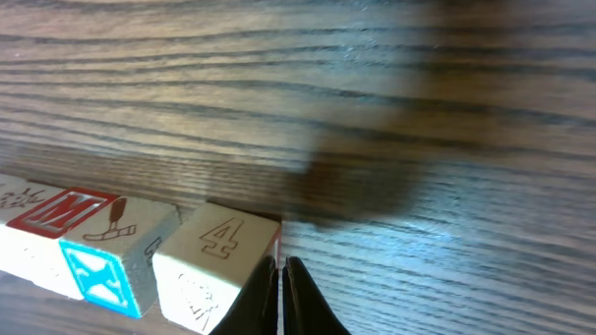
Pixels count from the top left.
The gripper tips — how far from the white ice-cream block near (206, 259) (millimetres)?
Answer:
22mm
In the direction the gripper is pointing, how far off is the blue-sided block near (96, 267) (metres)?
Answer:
0.011m
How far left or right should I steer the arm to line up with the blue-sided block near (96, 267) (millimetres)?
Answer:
left: 62mm
